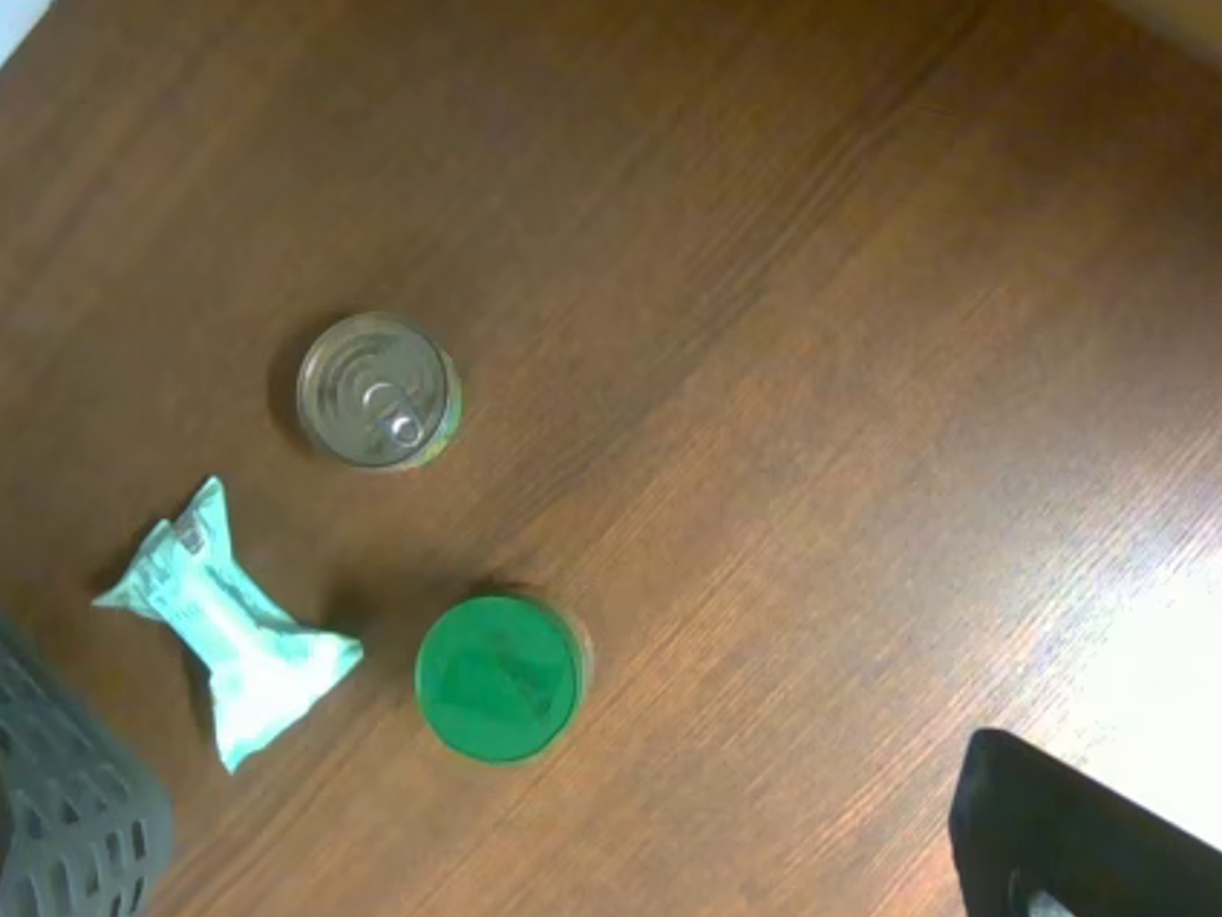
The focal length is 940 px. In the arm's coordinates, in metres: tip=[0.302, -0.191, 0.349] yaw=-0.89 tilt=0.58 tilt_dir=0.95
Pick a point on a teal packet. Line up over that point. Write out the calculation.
Teal packet: pixel (278, 664)
Spot straight below the gripper: (618, 607)
Gap right in the image: about -0.156 m
Gap up in the image: about -0.027 m
Image right, in the arm's axes = (cos(yaw), sin(yaw)) = (cos(-0.89), sin(-0.89)) = (0.629, -0.777)
Image up, in the arm's axes = (-sin(yaw), cos(yaw)) = (0.777, 0.629)
Move = gap right * image right + gap up * image up = -0.156 * (0.629, -0.777) + (-0.027) * (0.777, 0.629) = (-0.119, 0.104) m
New position = tip + move = (0.302, -0.191) + (-0.119, 0.104) = (0.183, -0.087) m
Length of the move = sqrt((-0.119)^2 + 0.104^2) = 0.158 m
Lined up to begin with (within 0.02 m)? 0.158 >= 0.02, so no
